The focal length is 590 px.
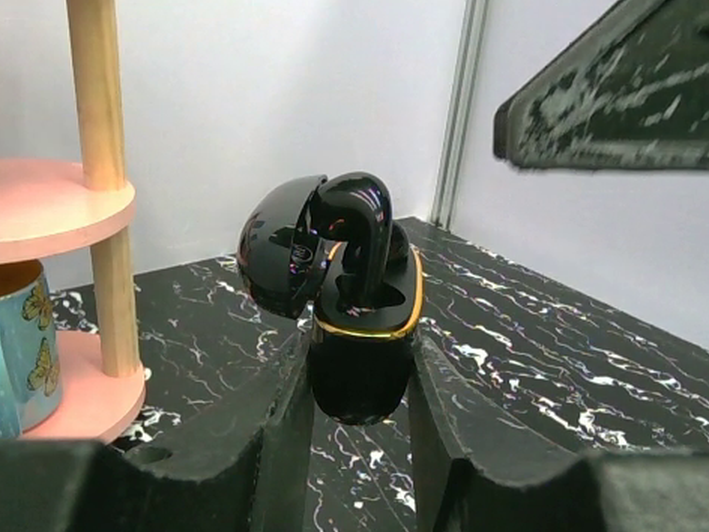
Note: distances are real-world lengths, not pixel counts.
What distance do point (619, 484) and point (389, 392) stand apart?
95 millimetres

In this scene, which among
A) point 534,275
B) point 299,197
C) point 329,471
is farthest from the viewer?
point 534,275

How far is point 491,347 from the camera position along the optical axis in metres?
0.66

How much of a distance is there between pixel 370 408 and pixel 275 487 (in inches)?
1.96

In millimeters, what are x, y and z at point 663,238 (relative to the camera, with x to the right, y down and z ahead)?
(415, -37, 775)

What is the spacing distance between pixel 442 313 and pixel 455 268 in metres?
0.15

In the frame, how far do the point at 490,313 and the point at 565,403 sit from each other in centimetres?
18.1

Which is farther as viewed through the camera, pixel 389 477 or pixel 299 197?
pixel 389 477

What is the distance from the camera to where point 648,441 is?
1.748 ft

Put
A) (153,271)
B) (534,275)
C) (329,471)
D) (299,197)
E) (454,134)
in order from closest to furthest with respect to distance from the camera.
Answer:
(299,197) → (329,471) → (153,271) → (534,275) → (454,134)

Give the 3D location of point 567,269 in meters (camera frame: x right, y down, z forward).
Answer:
(0.326, 0.006, 0.888)

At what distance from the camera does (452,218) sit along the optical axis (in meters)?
1.06

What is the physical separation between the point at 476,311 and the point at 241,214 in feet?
1.13

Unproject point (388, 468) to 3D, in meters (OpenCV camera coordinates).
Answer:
(0.028, 0.165, 0.473)

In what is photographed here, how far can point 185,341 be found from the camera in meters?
0.61

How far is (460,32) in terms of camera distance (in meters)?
0.94

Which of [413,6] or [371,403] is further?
[413,6]

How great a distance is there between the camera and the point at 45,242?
0.36 metres

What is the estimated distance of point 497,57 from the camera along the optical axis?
92.4cm

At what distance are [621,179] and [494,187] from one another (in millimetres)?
219

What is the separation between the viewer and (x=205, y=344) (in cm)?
61.0

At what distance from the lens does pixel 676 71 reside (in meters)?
0.10

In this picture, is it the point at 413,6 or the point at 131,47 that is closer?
the point at 131,47
